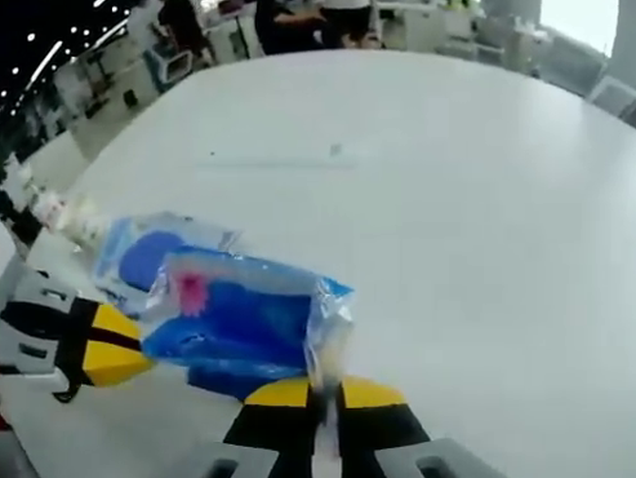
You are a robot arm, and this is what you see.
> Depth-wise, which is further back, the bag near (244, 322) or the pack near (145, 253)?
the pack
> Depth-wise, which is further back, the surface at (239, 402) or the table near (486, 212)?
the table near (486, 212)
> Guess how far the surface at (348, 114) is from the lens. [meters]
0.408 meters
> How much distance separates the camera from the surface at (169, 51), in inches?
81.8 inches
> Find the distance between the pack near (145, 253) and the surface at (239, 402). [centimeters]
20.2 centimeters
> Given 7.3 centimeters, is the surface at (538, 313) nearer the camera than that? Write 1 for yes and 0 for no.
0
